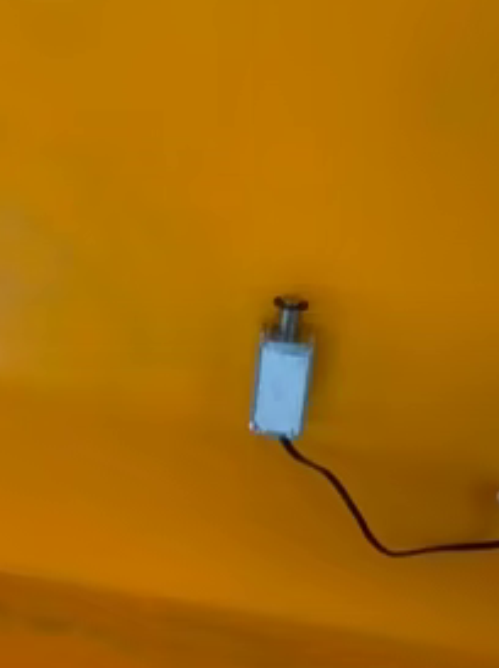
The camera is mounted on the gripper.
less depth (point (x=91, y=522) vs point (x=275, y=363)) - Point (x=275, y=363).
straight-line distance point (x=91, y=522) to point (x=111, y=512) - 0.6 centimeters.
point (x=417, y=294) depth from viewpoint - 19.2 centimeters.
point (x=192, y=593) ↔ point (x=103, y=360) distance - 6.4 centimeters.
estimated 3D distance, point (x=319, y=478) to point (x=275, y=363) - 3.6 centimeters.
